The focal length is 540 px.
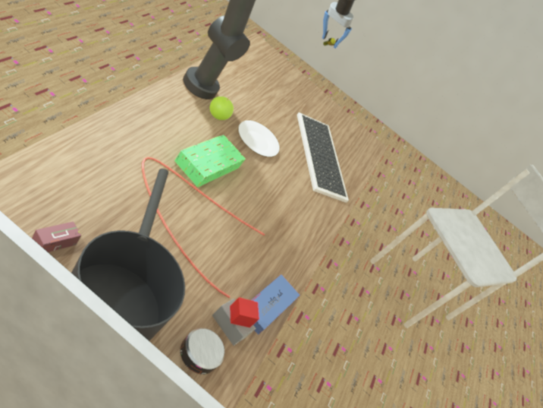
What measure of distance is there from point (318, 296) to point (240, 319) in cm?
147.3

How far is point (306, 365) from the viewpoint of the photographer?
7.328 feet

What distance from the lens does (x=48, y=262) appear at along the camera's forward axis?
2.297ft

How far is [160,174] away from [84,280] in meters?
0.260

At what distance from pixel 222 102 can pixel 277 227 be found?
0.405 m

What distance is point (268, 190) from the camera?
1.527 m

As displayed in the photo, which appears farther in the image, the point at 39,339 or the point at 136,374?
the point at 39,339

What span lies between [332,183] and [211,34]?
577mm

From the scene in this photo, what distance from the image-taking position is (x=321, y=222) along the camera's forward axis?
1.569 metres

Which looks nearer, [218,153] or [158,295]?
[158,295]

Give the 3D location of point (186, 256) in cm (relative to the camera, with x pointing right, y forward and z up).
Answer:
(-18.9, 120.7, -11.7)

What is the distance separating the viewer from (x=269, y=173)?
1580 mm

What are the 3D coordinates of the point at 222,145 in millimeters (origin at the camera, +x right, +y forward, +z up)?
(-133, 1469, 159)

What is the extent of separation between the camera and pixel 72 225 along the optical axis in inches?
41.55

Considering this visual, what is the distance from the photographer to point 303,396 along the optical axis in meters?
2.130

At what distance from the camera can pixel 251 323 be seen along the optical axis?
111.5cm

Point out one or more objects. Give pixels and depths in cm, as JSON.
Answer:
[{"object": "box", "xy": [274, 302], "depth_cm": 123.7}, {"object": "keyboard", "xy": [321, 159], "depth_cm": 175.7}, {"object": "block", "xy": [244, 312], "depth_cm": 109.5}]

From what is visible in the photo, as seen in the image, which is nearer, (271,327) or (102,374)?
(102,374)
